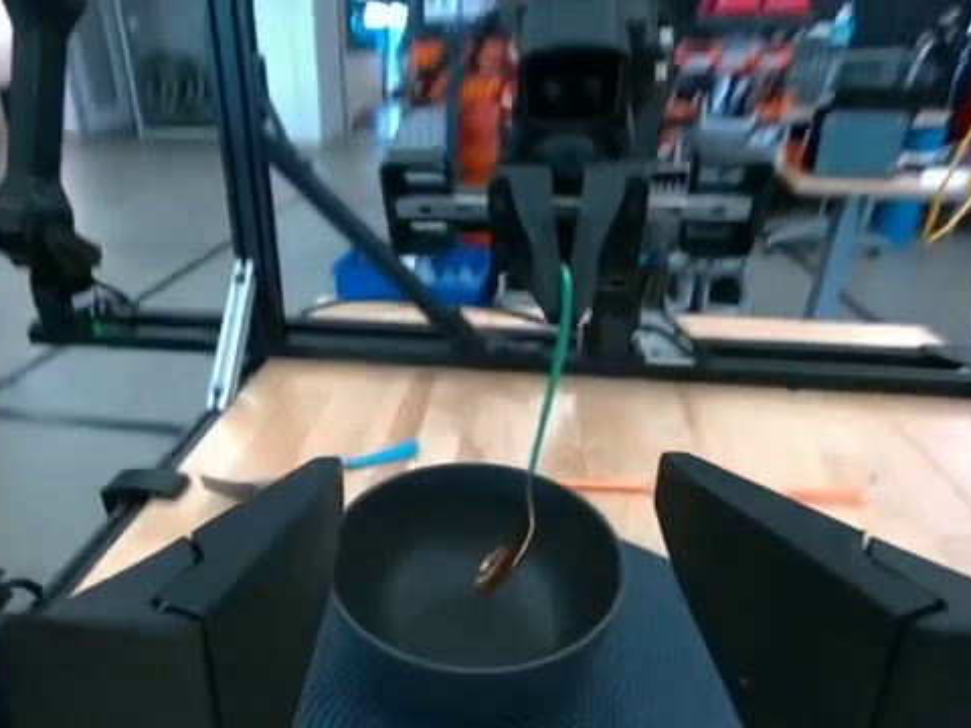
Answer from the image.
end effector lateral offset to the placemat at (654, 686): right: 106 mm
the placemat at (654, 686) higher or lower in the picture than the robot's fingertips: lower
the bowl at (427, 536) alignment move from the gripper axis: left: 14 mm, then down: 176 mm
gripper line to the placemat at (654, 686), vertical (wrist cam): down: 221 mm
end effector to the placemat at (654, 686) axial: 166 mm
